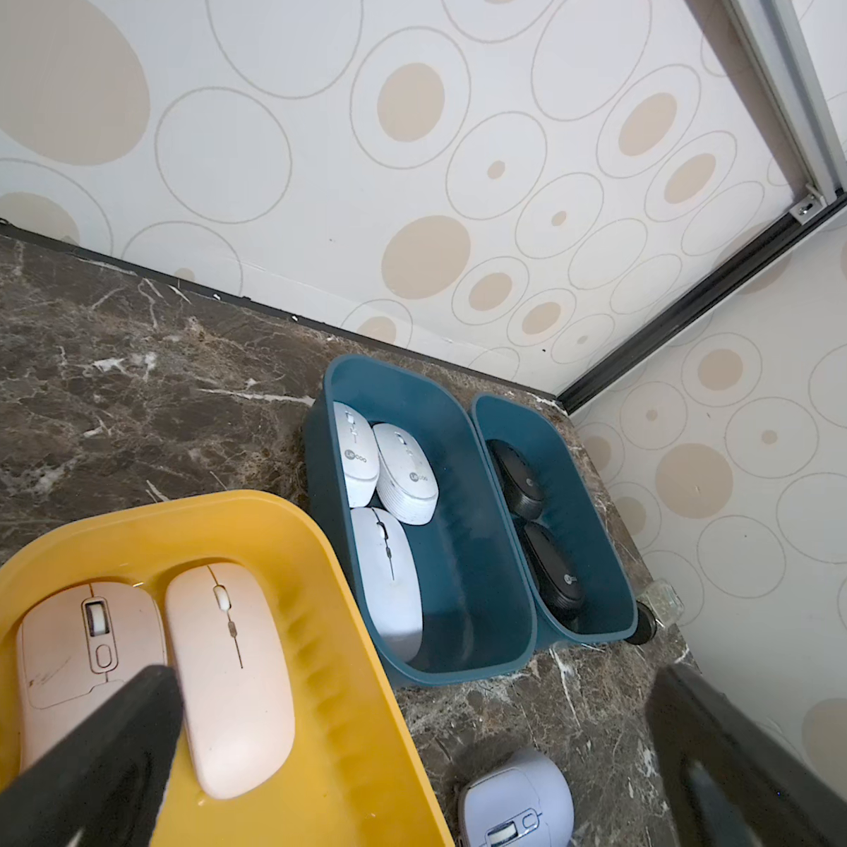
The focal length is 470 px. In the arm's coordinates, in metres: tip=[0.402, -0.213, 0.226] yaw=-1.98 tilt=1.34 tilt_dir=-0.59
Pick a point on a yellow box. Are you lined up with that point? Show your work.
Yellow box: at (349, 792)
Spot straight below the gripper: (129, 835)
Gap right in the picture ≈ 0.108 m
Gap up in the picture ≈ 0.025 m
Picture right, in the arm's axes = (cos(yaw), sin(yaw)) = (cos(-1.98), sin(-1.98)) = (-0.398, -0.917)
Picture up, in the arm's axes = (-sin(yaw), cos(yaw)) = (0.917, -0.398)
Move = gap right · picture right + gap up · picture up = 0.108 · (-0.398, -0.917) + 0.025 · (0.917, -0.398) = (-0.020, -0.109) m
Target = tip + move = (0.402, -0.213) + (-0.020, -0.109) = (0.382, -0.322) m
Distance to move = √((-0.020)² + (-0.109)²) = 0.111 m
Lined up (within 0.02 m)? 0.111 ≥ 0.02, so no
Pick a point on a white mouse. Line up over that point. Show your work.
White mouse: at (405, 486)
Spot straight below the gripper: (129, 835)
Gap right in the picture ≈ 0.123 m
Gap up in the picture ≈ 0.222 m
Picture right, in the arm's axes = (cos(yaw), sin(yaw)) = (cos(-1.98), sin(-1.98)) = (-0.398, -0.917)
Picture up, in the arm's axes = (-sin(yaw), cos(yaw)) = (0.917, -0.398)
Move = gap right · picture right + gap up · picture up = 0.123 · (-0.398, -0.917) + 0.222 · (0.917, -0.398) = (0.155, -0.201) m
Target = tip + move = (0.402, -0.213) + (0.155, -0.201) = (0.557, -0.414) m
Distance to move = √(0.155² + (-0.201)²) = 0.254 m
Lined up before the move (within 0.02 m)? 0.254 ≥ 0.02, so no
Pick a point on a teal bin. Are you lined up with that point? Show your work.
Teal bin: at (608, 619)
Spot straight below the gripper: (129, 835)
Gap right in the picture ≈ 0.365 m
Gap up in the picture ≈ 0.178 m
Picture right, in the arm's axes = (cos(yaw), sin(yaw)) = (cos(-1.98), sin(-1.98)) = (-0.398, -0.917)
Picture up, in the arm's axes = (-sin(yaw), cos(yaw)) = (0.917, -0.398)
Move = gap right · picture right + gap up · picture up = 0.365 · (-0.398, -0.917) + 0.178 · (0.917, -0.398) = (0.018, -0.406) m
Target = tip + move = (0.402, -0.213) + (0.018, -0.406) = (0.420, -0.619) m
Distance to move = √(0.018² + (-0.406)²) = 0.406 m
Lined up (within 0.02 m)? 0.406 ≥ 0.02, so no
